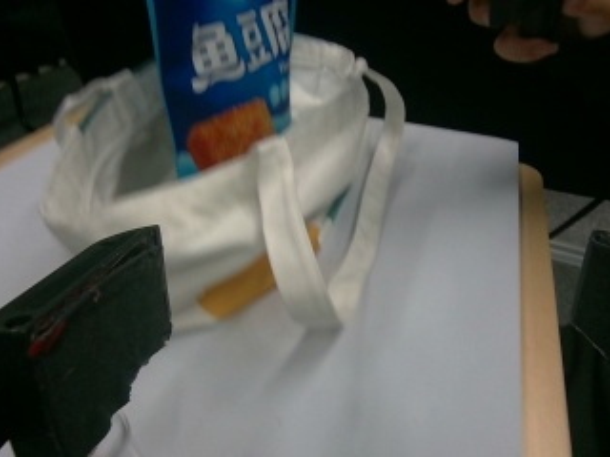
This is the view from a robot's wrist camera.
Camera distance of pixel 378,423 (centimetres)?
23.2 centimetres
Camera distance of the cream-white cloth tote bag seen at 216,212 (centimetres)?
23.8 centimetres
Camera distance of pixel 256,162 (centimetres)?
24.2 centimetres
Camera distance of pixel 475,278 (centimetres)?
31.4 centimetres
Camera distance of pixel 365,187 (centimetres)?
38.3 centimetres
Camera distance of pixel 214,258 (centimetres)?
23.9 centimetres
